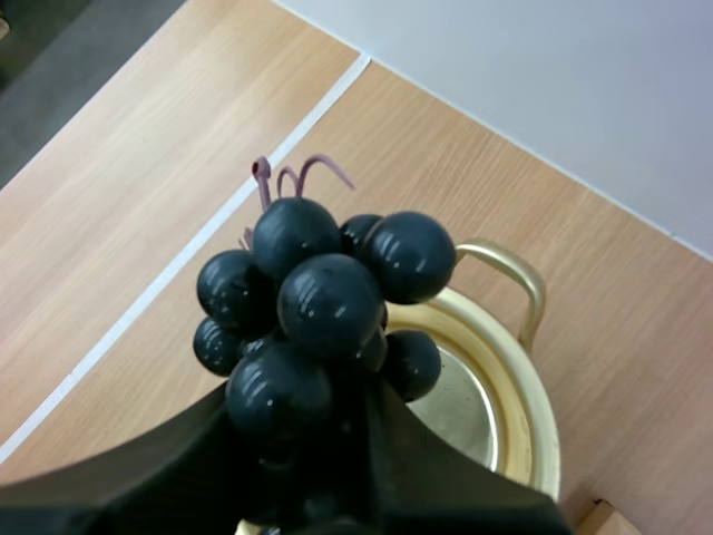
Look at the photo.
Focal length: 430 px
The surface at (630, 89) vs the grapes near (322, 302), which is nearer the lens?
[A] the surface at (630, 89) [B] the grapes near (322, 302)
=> B
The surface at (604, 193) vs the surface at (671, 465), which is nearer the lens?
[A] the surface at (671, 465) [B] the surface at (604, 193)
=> A
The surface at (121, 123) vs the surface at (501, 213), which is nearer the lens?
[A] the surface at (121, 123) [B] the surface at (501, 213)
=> B
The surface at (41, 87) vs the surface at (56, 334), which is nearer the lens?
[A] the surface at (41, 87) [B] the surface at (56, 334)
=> B
